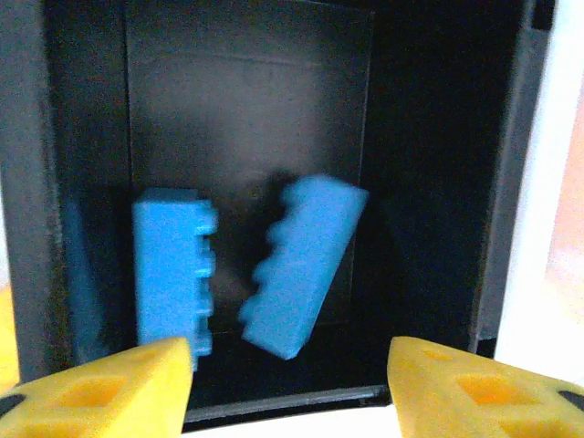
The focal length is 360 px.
Report the depth value at the black bin at (x=429, y=182).
120 mm

Pixel (x=427, y=142) is how far from the camera?
121 mm

From this vantage point, how far off is pixel (x=220, y=67)?
141 mm

How far into the scene is pixel (x=388, y=96), counting from the camera?
143 mm

camera to pixel (x=294, y=327) distance pls
131 mm

Say whether pixel (x=298, y=220) is located less than 100 mm from the camera that shot this.
no

